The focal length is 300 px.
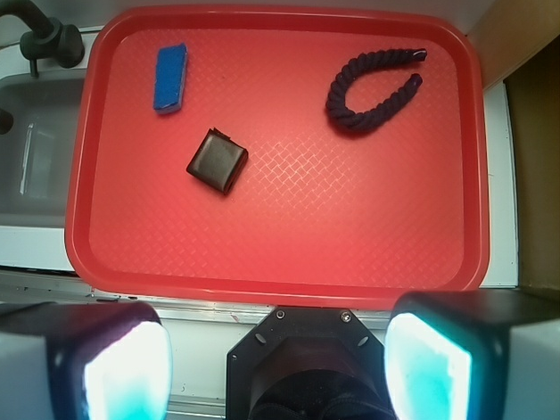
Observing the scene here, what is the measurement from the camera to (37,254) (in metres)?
0.302

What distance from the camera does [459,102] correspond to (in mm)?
320

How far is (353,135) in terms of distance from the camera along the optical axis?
311 mm

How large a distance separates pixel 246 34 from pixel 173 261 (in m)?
0.259

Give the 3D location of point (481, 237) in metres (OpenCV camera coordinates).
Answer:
(0.197, 0.027, 0.285)

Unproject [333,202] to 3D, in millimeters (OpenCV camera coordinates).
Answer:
(55, -7, 302)

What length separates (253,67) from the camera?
316 mm

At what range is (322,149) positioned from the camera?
308 millimetres

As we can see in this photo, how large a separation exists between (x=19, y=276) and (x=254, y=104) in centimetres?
32.7

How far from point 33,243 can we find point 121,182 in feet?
0.429

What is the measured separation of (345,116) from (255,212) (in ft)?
0.438

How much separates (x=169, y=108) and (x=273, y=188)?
13.9 cm

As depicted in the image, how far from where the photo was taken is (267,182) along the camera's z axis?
0.993 feet

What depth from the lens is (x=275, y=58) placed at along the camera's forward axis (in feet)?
1.043

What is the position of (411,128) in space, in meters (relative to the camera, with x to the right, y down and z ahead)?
(0.140, -0.086, 0.314)

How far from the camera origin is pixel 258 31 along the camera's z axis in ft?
1.051

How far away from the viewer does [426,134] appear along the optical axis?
12.38 inches

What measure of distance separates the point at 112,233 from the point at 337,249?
0.231 m
